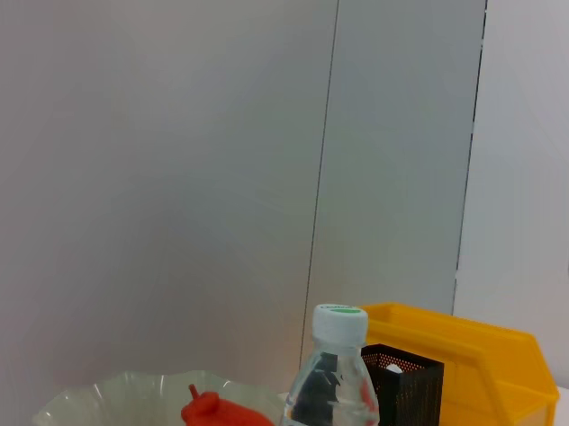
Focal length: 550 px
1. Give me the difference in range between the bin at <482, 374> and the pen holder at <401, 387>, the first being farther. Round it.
7 centimetres.
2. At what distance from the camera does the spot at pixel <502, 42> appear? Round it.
98 centimetres.
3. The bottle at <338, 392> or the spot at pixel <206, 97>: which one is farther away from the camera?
The spot at pixel <206, 97>.
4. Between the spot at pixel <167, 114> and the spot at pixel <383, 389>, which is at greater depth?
The spot at pixel <167, 114>.
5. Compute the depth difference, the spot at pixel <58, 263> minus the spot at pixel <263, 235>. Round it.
-17 centimetres.
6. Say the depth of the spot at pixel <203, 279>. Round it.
59 centimetres.
